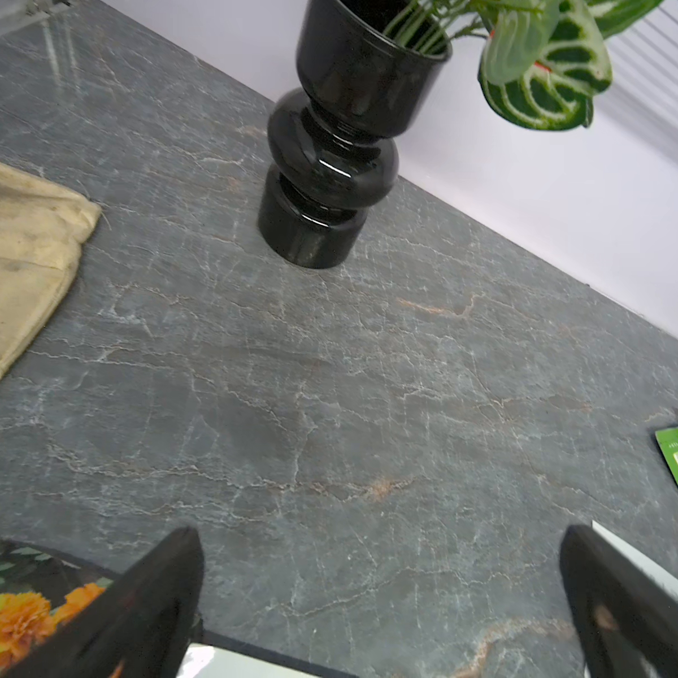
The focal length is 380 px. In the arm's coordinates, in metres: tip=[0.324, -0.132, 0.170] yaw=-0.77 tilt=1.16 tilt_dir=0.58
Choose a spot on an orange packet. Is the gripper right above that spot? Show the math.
Orange packet: pixel (2, 617)
Spot straight below the gripper: (248, 596)
Gap right in the image ≈ -0.103 m
Gap up in the image ≈ -0.010 m
Image right, in the arm's axes = (cos(yaw), sin(yaw)) = (cos(-0.77), sin(-0.77)) = (0.718, -0.696)
Image up, in the arm's axes = (-sin(yaw), cos(yaw)) = (0.696, 0.718)
Move = gap right · image right + gap up · image up = -0.103 · (0.718, -0.696) + (-0.010) · (0.696, 0.718) = (-0.081, 0.065) m
Target = tip + move = (0.324, -0.132) + (-0.081, 0.065) = (0.243, -0.067) m
Distance to move = √((-0.081)² + 0.065²) = 0.104 m
Lined up (within 0.02 m)? 0.104 ≥ 0.02, so no
